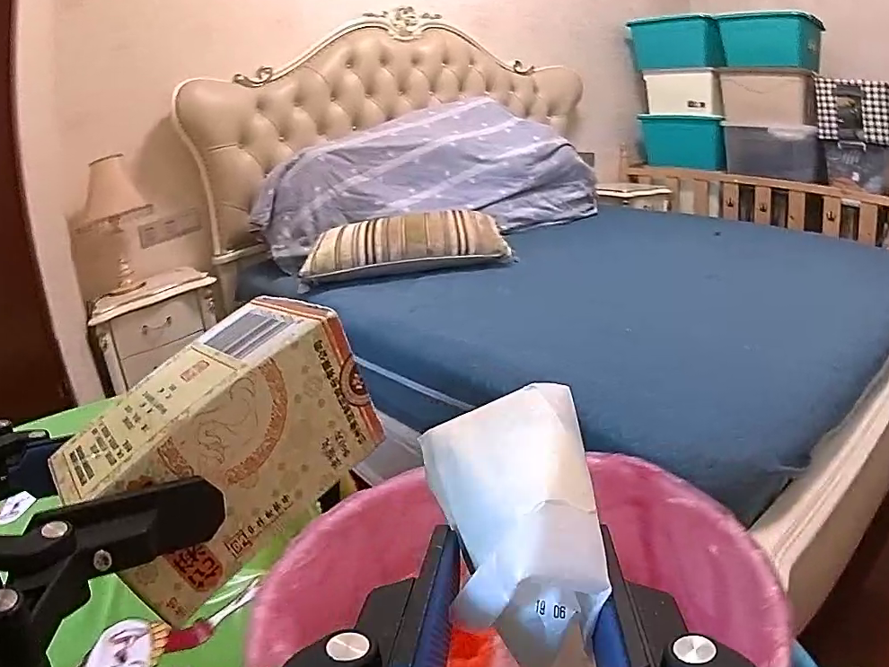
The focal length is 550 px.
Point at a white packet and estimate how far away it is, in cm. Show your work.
Location: (508, 478)
Opposite edges: (469, 553), (600, 528)
Size in the image = √((600 − 469)² + (553 − 528)²) = 133 px
Real size ≈ 2.5 cm
Depth = focal length × real size / size in the image = 550 × 2.5 / 133 = 10.3 cm
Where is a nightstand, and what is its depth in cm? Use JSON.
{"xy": [139, 329], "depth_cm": 144.1}
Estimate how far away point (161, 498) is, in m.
0.11
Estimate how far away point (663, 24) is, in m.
2.62
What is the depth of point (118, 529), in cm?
9.9
